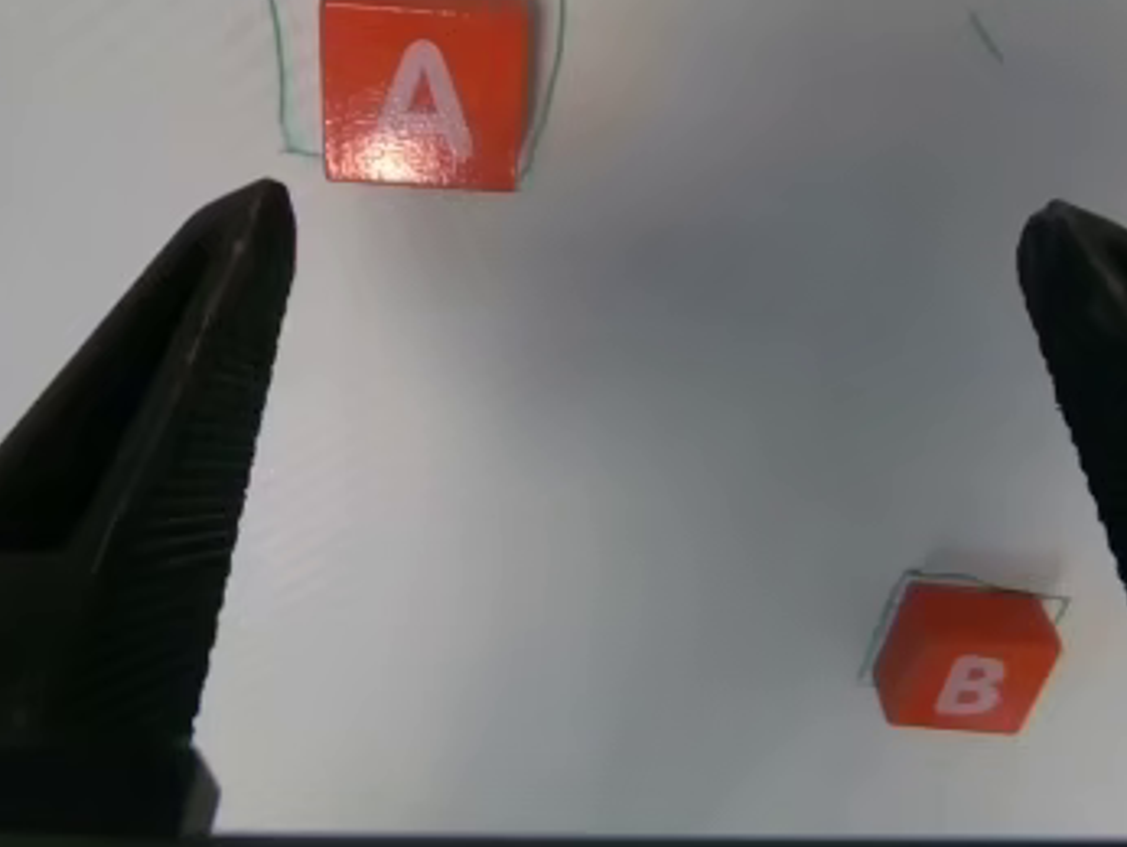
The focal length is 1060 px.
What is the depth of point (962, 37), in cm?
16.8
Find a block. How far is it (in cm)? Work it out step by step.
Location: (425, 34)
Edge pixels: (322, 74), (533, 89)
Size in pixels = √((533 − 322)² + (89 − 74)²) = 212 px
True size ≈ 3.1 cm
Depth = focal length × true size ÷ size in pixels = 1060 × 3.1 ÷ 212 = 15.5 cm
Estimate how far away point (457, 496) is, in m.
0.21
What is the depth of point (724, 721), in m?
0.25
